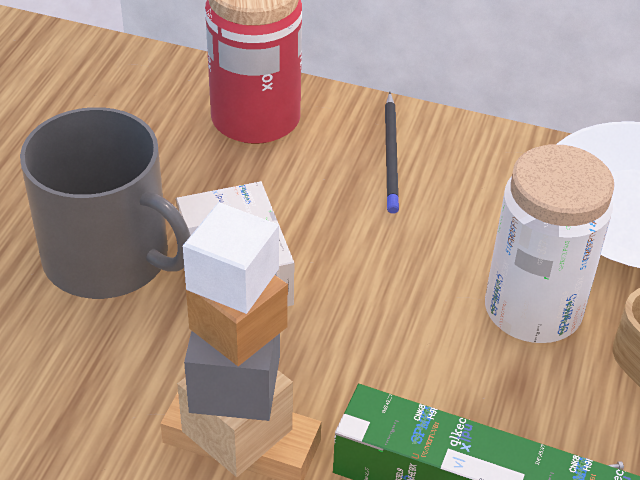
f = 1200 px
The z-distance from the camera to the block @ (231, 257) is 604 mm.
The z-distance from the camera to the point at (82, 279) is 822 mm.
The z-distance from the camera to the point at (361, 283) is 851 mm.
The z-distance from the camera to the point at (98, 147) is 851 mm.
